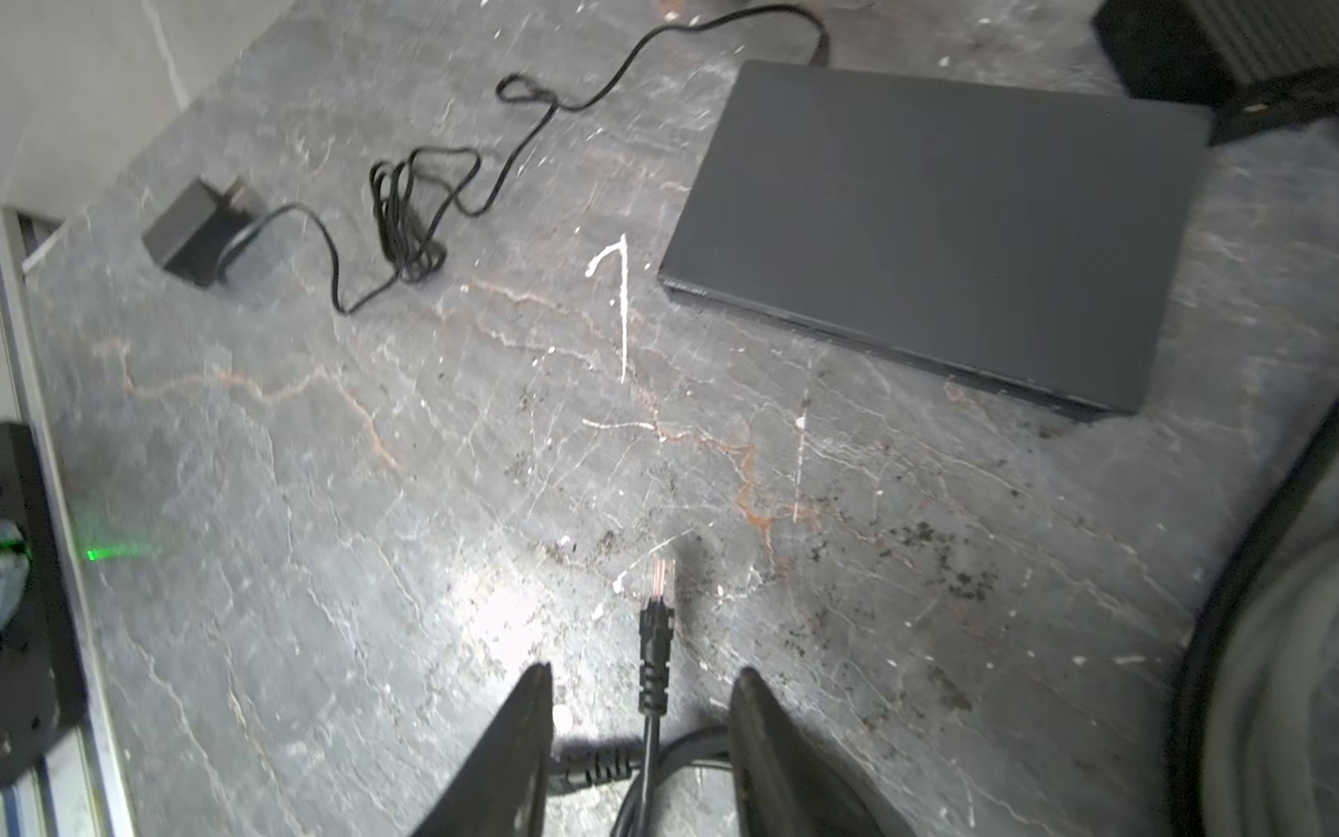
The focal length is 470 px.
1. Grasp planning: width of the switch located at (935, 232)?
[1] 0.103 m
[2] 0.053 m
1
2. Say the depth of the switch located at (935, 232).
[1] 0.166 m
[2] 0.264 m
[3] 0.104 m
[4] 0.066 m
1
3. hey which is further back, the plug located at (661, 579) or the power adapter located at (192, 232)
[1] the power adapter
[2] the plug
1
